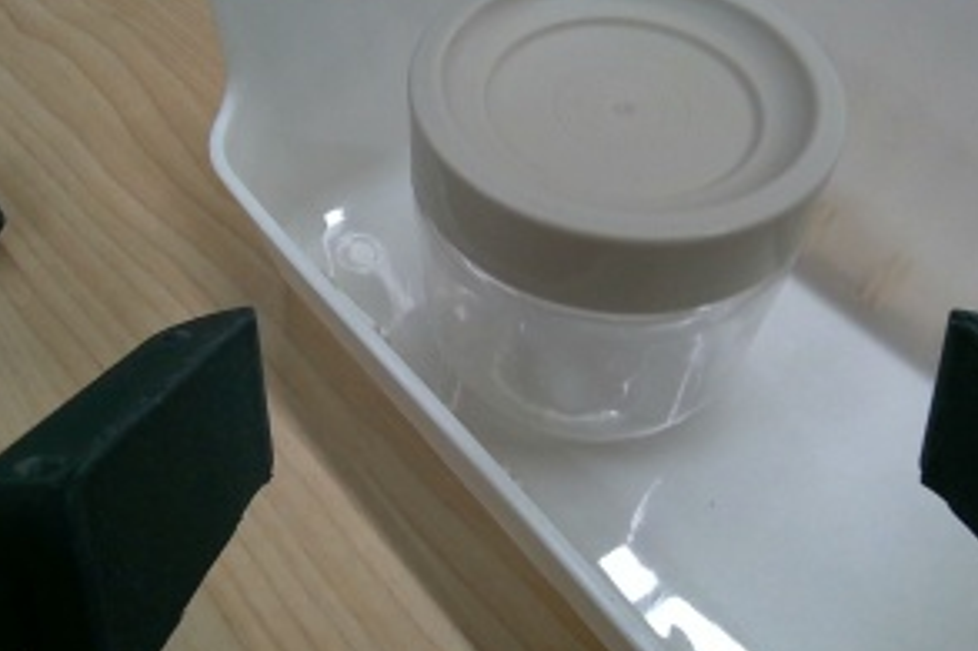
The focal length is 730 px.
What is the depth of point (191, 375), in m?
0.072
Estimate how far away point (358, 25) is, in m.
0.196
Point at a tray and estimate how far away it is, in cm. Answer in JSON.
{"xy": [746, 539], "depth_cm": 17.1}
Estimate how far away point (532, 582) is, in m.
0.167
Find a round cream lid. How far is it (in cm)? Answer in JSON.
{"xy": [625, 101], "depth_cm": 13.8}
